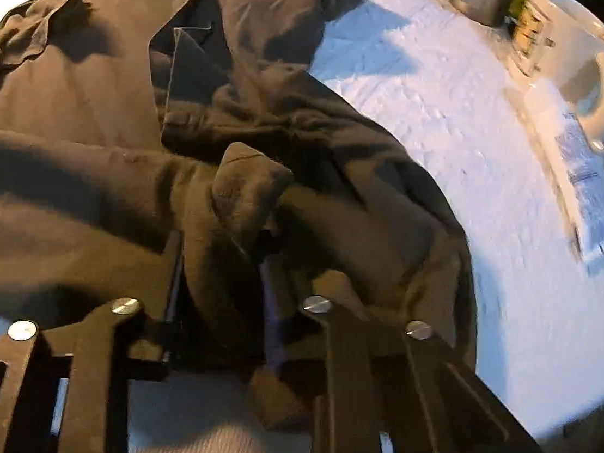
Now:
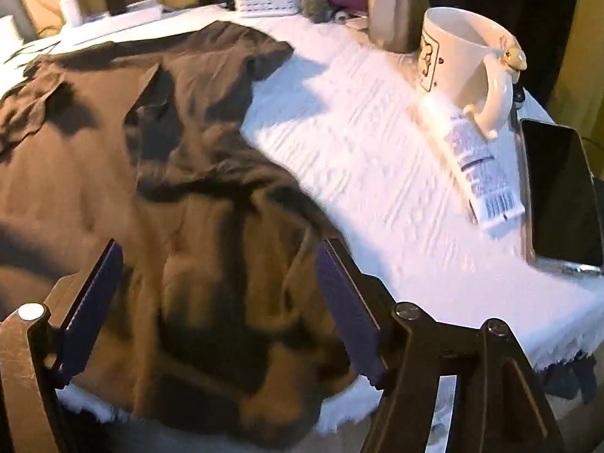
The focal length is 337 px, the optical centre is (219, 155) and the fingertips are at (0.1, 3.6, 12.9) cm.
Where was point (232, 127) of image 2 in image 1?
[302, 69]
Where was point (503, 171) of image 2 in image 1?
out of view
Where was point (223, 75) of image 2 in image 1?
[288, 4]
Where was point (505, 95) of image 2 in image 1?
out of view
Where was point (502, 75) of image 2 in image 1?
out of view
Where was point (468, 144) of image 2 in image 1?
[581, 152]
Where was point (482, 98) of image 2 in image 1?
[584, 100]
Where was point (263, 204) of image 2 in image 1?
[367, 181]
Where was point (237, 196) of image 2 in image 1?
[315, 162]
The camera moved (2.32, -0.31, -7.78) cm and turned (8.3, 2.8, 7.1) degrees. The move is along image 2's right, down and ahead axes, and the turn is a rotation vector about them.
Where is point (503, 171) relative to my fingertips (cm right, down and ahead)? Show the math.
Same point in image 1: out of view, so can't triangulate
Depth by eye ≈ 18.3 cm
Right of the camera ≈ 21.0 cm
Down from the camera ≈ 1.2 cm
Offset = (right, down, depth) − fingertips = (21.0, 1.2, 18.3) − (0.1, 3.6, 12.9) = (20.9, -2.4, 5.4) cm
Between the fingers? no
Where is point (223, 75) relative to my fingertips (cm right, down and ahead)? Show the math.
Same point in image 1: (288, 4)
Lens distortion: too large to triangulate
Depth by eye ≈ 31.0 cm
Right of the camera = (x − centre x) × depth ÷ focal length = (223 − 219) × 31.0 ÷ 337 = 0.4 cm
Down from the camera = (y − centre y) × depth ÷ focal length = (75 − 155) × 31.0 ÷ 337 = -7.4 cm
Offset = (right, down, depth) − fingertips = (0.4, -7.4, 31.0) − (0.1, 3.6, 12.9) = (0.3, -11.0, 18.1) cm
Between the fingers? no
